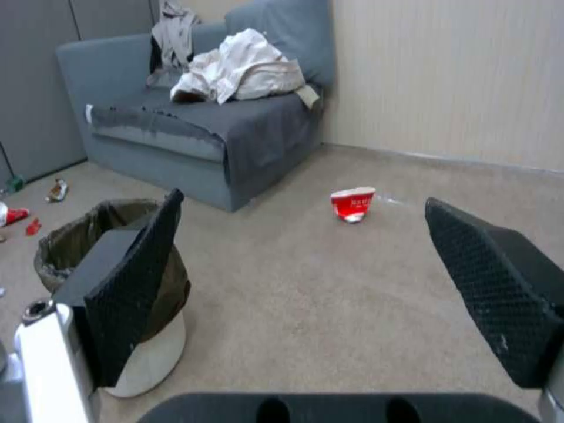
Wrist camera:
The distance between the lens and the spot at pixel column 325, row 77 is 1.47 meters.
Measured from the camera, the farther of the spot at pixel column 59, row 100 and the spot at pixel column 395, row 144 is the spot at pixel column 59, row 100.
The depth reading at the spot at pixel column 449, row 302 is 0.71 meters.
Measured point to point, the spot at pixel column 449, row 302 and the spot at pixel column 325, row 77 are 1.05 meters apart.
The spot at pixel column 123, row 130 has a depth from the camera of 1.45 meters.
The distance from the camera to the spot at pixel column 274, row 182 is 1.36 meters.
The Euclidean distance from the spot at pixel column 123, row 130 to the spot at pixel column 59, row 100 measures 0.73 meters.
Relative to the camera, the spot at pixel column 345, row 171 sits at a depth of 1.39 meters.
